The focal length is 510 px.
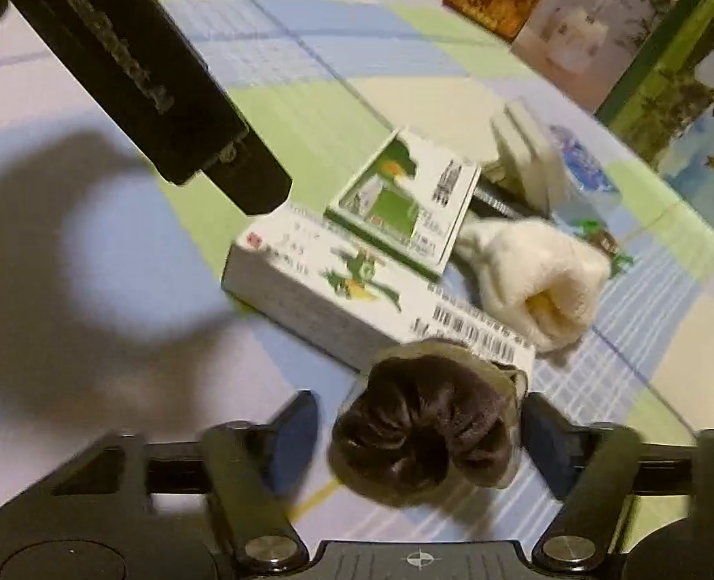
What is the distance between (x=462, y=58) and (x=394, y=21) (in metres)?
0.079

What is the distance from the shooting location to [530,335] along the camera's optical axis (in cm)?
21.7

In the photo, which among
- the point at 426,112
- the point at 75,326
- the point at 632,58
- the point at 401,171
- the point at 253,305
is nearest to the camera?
the point at 75,326

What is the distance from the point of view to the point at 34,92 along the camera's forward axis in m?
0.211

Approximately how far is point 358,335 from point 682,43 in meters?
0.491

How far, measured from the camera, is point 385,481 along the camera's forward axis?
15.0cm

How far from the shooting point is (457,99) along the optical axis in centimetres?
39.2

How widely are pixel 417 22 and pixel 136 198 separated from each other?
0.411 metres

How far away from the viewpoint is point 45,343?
0.467 feet

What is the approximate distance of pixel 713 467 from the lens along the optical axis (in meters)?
0.065

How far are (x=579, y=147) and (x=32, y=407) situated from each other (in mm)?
381

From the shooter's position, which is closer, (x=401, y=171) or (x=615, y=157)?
(x=401, y=171)

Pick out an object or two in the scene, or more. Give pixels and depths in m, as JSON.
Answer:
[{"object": "dark balled sock", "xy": [424, 429], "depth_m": 0.132}]

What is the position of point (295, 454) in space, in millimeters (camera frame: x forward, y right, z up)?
(108, -14, -36)

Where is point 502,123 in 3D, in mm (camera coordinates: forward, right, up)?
(300, 90, 105)

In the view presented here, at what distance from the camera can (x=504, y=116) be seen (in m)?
0.302

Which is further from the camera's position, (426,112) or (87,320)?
(426,112)

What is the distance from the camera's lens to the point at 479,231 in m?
0.236
